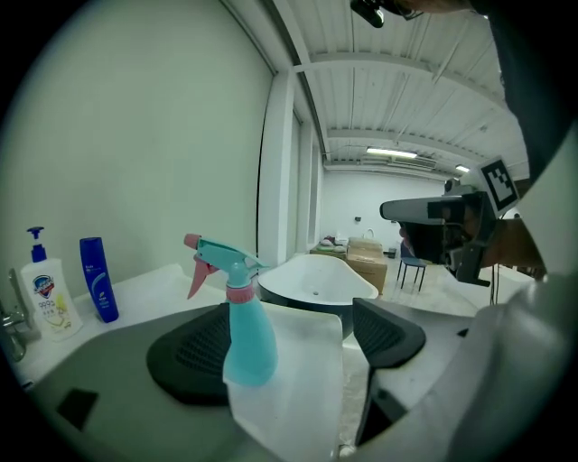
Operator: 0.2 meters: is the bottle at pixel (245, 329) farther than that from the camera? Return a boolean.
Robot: false
